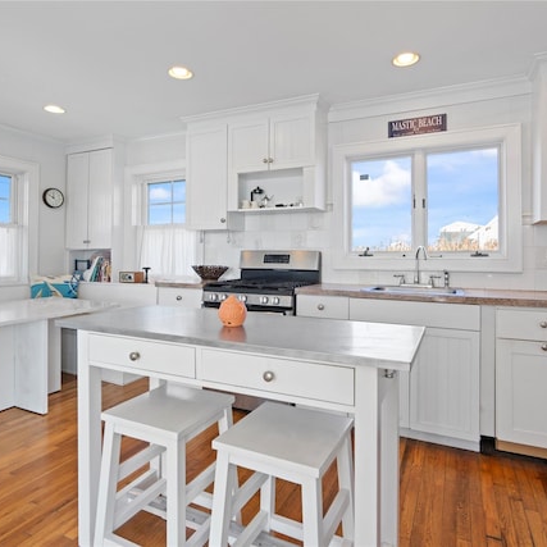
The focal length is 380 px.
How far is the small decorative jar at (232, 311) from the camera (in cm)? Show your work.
Endpoints: (232, 295), (232, 328)
True size: about 12.7 cm
Apparent size = 328 - 295 = 33 px
Distance from the camera = focal length * true size / apparent size = 380 * 12.7 / 33 = 146.2 cm
